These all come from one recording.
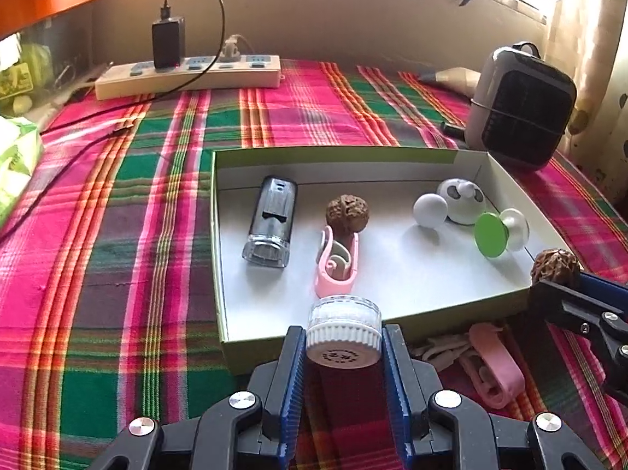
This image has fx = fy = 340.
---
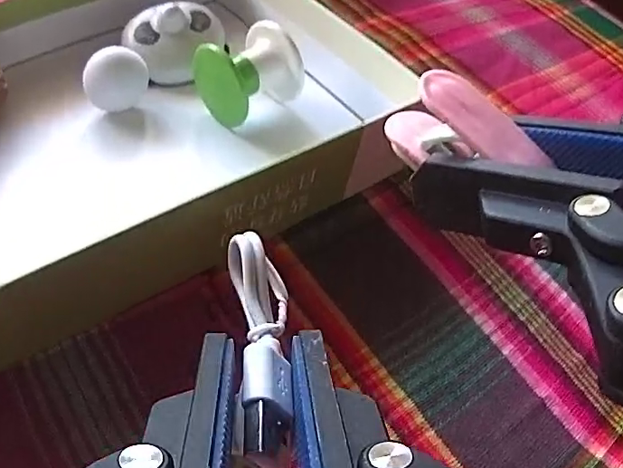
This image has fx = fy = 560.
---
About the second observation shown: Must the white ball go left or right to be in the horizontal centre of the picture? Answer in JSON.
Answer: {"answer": "right"}
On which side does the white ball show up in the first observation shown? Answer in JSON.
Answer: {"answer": "right"}
